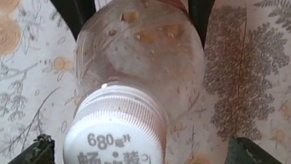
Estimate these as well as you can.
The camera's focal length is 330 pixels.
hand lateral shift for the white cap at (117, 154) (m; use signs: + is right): -0.007
